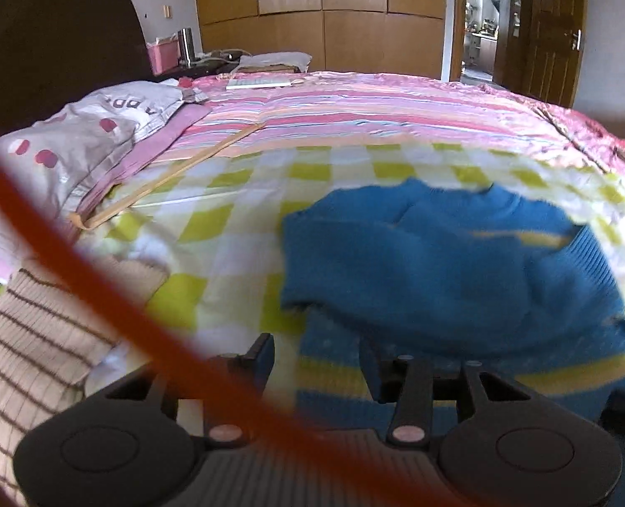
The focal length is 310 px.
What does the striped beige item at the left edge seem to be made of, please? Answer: Knitted yarn or fabric
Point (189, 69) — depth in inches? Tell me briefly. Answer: About 42.6 inches from the camera.
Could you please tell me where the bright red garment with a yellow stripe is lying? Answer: The garment with a yellow stripe is actually blue rather than red, and it is lying on the bed in front of the gripper.
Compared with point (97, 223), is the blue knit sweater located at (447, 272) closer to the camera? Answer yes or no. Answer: yes
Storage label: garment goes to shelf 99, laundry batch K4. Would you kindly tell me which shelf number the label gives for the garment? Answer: Shelf 99
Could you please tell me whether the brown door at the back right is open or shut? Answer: The brown door is open, with another room visible through the doorway.
